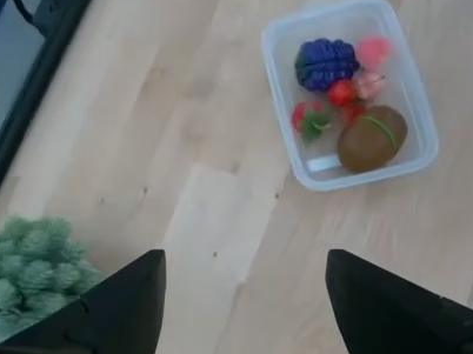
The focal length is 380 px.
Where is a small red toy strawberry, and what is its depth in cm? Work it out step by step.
Pixel: (310, 119)
Edges: (297, 104), (321, 133)
Size in the image = sqrt((321 - 297)^2 + (133 - 104)^2) = 38 px
Real size ≈ 3.6 cm
Depth = focal length * real size / size in the image = 380 * 3.6 / 38 = 36.0 cm
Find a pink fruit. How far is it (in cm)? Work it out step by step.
Pixel: (374, 46)
Edges: (357, 54), (391, 54)
Size in the image = 391 - 357 = 34 px
Real size ≈ 3.0 cm
Depth = focal length * real size / size in the image = 380 * 3.0 / 34 = 33.5 cm
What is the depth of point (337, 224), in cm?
36.4
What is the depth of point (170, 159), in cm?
40.8
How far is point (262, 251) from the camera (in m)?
0.371
